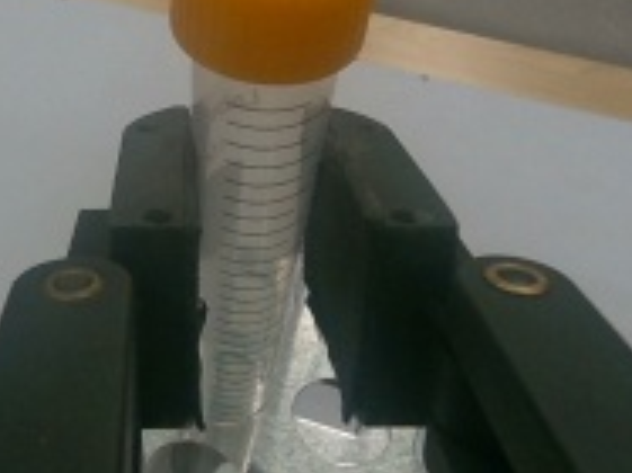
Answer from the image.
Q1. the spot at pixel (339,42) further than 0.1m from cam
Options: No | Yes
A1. No

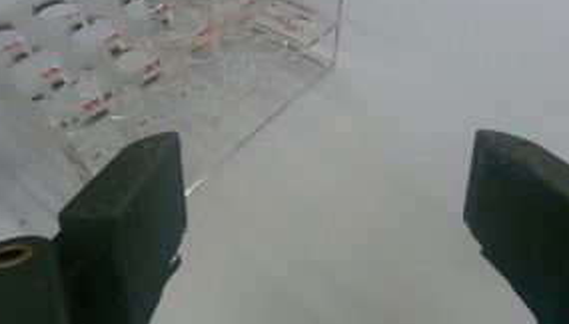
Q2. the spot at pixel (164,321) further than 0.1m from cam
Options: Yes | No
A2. Yes

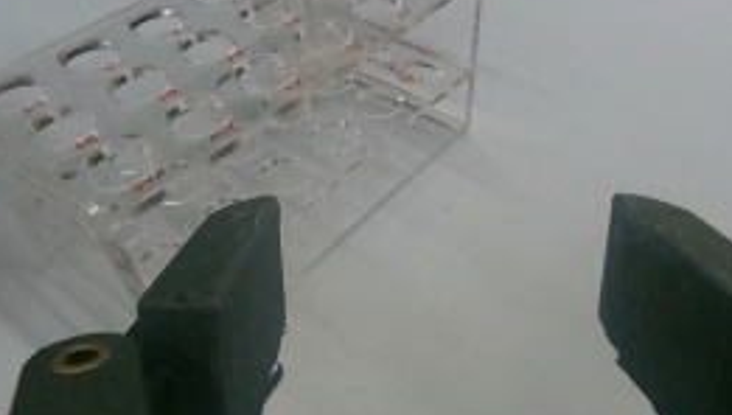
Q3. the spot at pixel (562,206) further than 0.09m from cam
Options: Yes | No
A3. Yes

